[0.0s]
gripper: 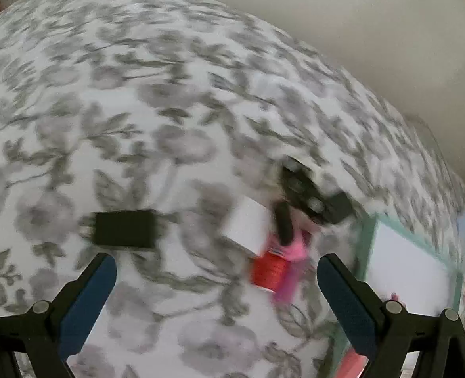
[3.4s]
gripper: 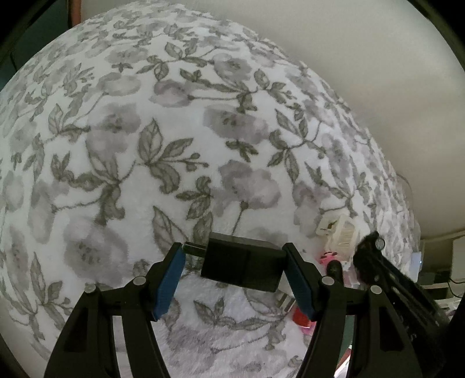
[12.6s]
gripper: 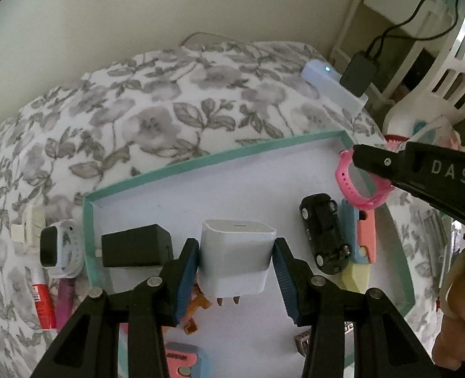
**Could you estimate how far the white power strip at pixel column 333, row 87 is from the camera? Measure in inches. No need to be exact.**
10

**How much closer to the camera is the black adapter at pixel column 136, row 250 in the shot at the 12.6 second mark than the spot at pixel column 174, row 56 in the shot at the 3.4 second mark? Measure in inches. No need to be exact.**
2

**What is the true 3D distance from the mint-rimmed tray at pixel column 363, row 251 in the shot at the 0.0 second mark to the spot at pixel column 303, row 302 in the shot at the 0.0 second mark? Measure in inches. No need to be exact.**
4

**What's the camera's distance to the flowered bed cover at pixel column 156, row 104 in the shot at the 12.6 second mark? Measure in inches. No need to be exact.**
9

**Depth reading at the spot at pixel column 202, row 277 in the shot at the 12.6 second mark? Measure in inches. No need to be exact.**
4

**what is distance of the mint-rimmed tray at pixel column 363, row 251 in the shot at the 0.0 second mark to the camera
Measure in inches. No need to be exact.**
10

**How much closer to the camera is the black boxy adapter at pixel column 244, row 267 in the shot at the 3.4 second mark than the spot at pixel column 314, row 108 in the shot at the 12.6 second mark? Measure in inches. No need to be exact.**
6

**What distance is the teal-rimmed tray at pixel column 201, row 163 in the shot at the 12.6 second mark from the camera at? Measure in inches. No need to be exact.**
7

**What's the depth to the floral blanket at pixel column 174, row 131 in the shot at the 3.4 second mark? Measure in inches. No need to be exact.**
6

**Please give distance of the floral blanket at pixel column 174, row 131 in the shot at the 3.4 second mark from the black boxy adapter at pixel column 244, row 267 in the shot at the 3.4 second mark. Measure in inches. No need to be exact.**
6

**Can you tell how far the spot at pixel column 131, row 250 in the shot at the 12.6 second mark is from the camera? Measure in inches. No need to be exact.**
5

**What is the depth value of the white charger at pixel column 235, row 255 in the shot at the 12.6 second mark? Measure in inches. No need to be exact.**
4

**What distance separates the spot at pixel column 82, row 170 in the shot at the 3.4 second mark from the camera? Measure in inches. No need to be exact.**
5

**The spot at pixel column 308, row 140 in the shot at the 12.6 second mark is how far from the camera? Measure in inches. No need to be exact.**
8

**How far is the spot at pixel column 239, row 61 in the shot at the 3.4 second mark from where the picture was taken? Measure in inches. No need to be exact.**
9

